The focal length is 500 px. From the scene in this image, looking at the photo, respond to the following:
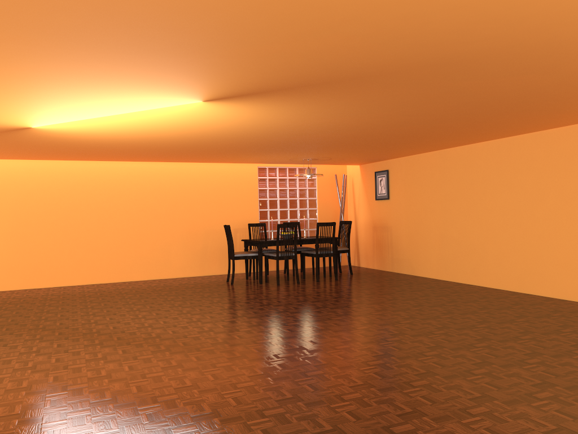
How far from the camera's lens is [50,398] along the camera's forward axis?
260 cm

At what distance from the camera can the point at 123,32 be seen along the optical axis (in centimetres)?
213

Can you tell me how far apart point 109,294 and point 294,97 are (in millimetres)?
3981

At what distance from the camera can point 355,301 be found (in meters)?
5.20

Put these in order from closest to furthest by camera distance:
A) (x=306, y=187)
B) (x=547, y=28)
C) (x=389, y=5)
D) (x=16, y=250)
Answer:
(x=389, y=5)
(x=547, y=28)
(x=16, y=250)
(x=306, y=187)

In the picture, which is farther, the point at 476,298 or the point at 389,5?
the point at 476,298

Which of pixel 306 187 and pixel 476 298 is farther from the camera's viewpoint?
pixel 306 187

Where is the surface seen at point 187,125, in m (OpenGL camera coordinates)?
(-0.88, 0.79, -4.32)

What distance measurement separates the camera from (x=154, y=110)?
3.69m

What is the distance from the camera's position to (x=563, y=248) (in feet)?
16.3

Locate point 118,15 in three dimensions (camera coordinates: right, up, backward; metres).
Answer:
(-0.66, 0.78, -1.95)

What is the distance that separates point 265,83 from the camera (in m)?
3.03

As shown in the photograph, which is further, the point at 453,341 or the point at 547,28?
the point at 453,341

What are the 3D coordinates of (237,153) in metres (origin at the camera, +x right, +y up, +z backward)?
(-0.66, 0.81, -6.43)

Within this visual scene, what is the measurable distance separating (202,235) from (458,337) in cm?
492

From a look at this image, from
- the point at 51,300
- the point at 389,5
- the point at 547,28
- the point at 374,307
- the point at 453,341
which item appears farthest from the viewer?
the point at 51,300

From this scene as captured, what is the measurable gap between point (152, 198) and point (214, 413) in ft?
18.2

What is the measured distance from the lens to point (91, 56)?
7.96 feet

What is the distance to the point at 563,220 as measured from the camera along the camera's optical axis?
4.98 m

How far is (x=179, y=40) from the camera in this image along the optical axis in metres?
2.25

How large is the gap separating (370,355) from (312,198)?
549 centimetres

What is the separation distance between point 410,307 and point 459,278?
1812mm

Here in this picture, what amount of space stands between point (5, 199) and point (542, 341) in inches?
257
